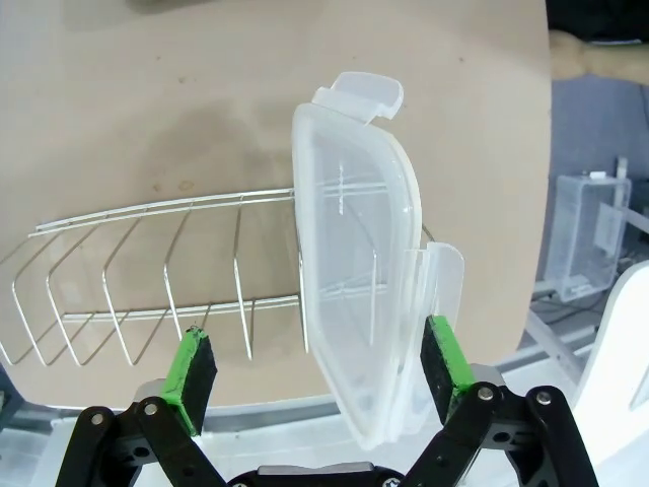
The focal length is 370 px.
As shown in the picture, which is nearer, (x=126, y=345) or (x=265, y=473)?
(x=265, y=473)

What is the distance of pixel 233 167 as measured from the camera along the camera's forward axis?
258 millimetres

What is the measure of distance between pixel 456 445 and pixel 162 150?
0.26 metres

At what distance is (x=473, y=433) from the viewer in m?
0.08

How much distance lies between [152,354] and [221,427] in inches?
52.63

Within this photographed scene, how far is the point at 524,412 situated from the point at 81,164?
30.8 centimetres

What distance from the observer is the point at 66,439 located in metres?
1.21

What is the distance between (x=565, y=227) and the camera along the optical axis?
1.31 metres

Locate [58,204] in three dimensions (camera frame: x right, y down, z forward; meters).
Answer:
(-0.217, -0.038, 0.245)

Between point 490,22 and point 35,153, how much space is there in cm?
38.3

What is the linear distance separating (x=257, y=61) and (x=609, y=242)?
176.5 centimetres

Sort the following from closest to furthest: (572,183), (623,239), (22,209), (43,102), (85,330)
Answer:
(43,102)
(22,209)
(85,330)
(572,183)
(623,239)

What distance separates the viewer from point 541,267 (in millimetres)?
1446

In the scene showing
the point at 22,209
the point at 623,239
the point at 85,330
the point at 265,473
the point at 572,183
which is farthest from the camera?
the point at 623,239

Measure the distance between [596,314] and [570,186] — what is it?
0.86 m

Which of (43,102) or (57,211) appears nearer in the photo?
(43,102)

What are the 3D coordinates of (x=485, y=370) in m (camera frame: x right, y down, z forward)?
(0.050, 0.037, 0.105)

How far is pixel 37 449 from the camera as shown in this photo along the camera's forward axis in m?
1.20

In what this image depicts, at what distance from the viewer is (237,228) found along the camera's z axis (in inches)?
10.79

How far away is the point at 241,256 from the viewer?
285mm

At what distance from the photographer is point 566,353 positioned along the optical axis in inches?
24.74

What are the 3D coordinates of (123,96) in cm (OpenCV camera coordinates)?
(-14.7, -11.2, 22.5)

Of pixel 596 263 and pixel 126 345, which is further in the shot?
pixel 596 263
